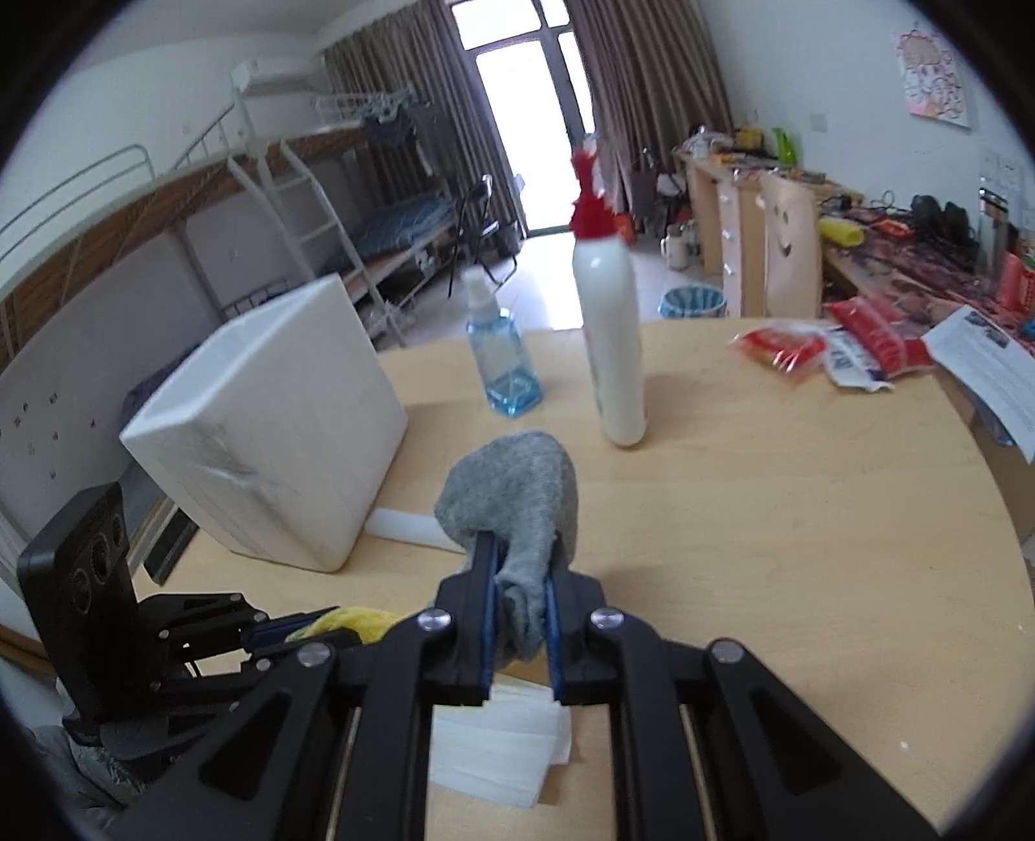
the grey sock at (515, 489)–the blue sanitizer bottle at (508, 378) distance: 21.7 cm
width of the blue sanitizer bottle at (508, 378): 3.9 cm
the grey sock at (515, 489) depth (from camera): 11.4 cm
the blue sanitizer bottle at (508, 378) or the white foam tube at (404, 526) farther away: The blue sanitizer bottle
